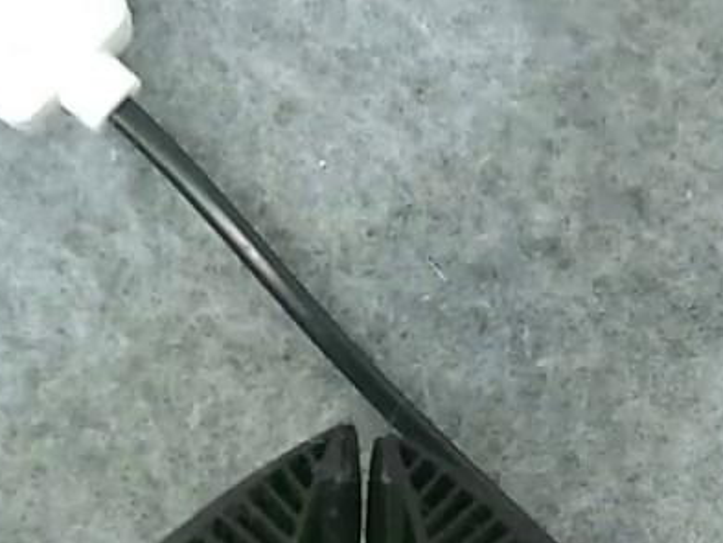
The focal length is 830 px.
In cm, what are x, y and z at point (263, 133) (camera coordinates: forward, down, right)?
(15.6, -2.5, -1.8)

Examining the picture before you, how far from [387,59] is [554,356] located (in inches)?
2.55

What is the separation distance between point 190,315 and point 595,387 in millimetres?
78

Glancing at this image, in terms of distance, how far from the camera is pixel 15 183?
0.151 m

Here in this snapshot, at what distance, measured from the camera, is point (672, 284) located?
0.161 metres

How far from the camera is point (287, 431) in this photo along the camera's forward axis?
15.2 centimetres

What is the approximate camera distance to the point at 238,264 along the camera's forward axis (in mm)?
154

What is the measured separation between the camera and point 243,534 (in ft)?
0.338

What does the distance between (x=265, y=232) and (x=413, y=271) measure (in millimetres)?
28

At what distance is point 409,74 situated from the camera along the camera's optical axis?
15.9 centimetres

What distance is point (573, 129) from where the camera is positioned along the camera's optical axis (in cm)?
16.2

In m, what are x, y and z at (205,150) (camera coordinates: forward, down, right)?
(0.155, -0.022, -0.028)

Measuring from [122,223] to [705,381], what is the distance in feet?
0.377

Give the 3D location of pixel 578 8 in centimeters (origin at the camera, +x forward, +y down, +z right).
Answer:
(16.4, -5.2, 4.3)

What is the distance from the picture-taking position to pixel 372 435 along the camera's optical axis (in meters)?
0.153

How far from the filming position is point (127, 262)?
0.152m

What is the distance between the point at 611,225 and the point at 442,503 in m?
0.075

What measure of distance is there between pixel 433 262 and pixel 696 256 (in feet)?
0.176
